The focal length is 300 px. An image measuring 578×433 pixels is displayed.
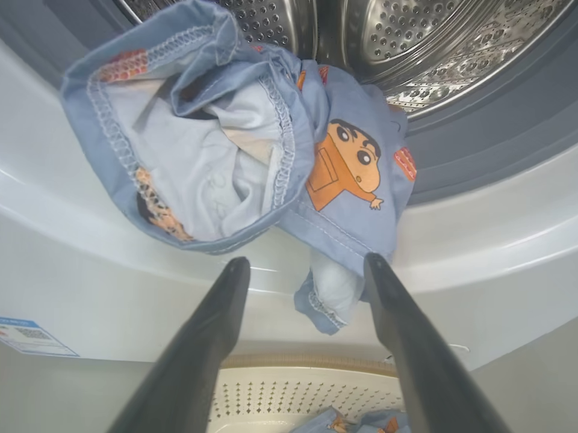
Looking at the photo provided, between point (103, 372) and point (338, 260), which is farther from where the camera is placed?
point (103, 372)

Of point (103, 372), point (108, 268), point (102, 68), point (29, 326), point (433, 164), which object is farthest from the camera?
point (103, 372)

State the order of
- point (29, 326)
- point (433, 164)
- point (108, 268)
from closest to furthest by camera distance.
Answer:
point (433, 164), point (108, 268), point (29, 326)

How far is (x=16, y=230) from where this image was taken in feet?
0.634

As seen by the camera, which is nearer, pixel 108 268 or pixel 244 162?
pixel 244 162

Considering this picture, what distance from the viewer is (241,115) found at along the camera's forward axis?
0.161 m

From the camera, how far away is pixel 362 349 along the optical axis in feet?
1.069

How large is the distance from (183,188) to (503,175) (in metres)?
0.186

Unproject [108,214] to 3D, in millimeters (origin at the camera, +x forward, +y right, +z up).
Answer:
(204, -119, 1)

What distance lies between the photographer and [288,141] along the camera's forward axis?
0.156 meters

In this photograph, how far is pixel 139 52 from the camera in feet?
0.440

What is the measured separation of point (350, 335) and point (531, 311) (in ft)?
0.599

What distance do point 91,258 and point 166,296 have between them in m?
0.063

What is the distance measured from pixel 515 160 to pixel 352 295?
0.125m

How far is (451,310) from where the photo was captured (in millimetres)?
257

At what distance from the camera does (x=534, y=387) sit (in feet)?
1.379

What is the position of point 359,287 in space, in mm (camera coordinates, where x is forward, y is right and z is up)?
(162, 39, -40)

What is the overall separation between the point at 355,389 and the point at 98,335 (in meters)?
0.282

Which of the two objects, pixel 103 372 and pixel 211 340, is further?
pixel 103 372

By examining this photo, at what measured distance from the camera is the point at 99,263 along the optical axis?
0.216m

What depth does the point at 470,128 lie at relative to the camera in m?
0.181

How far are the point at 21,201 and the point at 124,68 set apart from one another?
0.116m

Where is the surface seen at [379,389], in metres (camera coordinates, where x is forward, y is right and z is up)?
(0.308, 0.099, -0.191)
